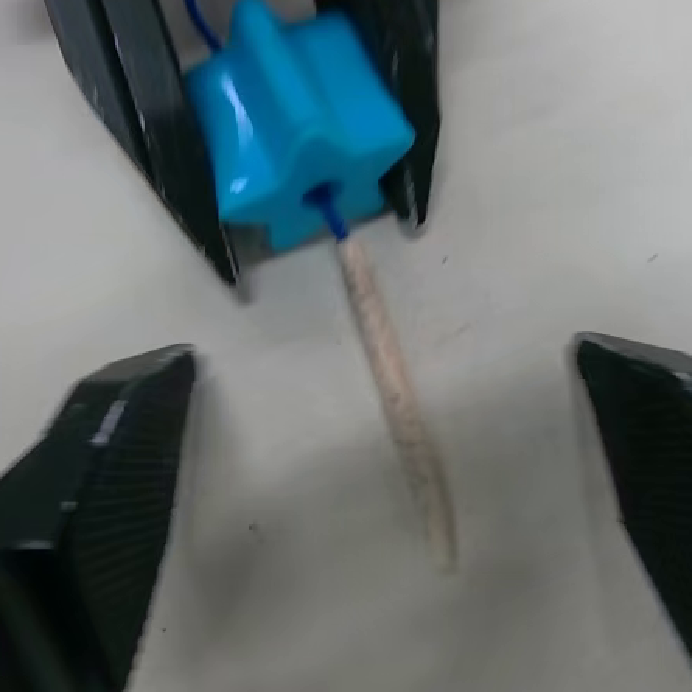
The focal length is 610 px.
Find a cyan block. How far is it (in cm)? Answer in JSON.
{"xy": [299, 115], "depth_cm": 8.8}
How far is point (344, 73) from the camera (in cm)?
9.7
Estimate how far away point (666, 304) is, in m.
0.108
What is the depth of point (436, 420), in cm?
10.2
